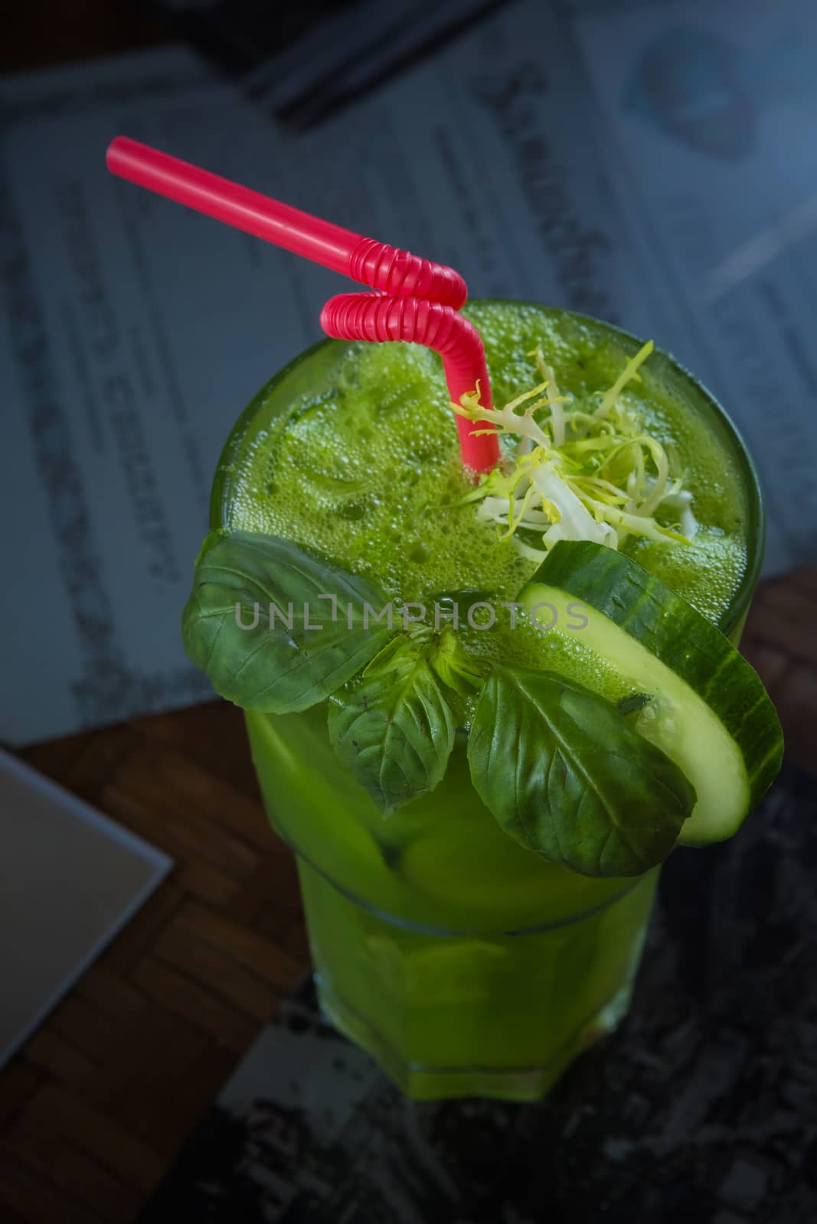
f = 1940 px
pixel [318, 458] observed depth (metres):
0.32
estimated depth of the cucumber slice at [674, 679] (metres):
0.27
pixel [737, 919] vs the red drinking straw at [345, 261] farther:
pixel [737, 919]
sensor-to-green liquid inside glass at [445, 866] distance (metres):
0.31
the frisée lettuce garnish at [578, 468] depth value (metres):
0.30
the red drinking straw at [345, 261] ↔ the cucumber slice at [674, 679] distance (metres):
0.08
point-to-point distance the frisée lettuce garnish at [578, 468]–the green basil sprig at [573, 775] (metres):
0.05
